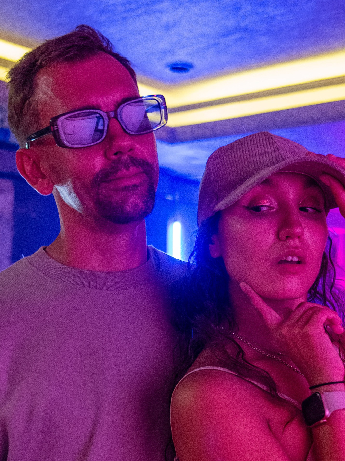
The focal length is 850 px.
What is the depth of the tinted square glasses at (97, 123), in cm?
108.5
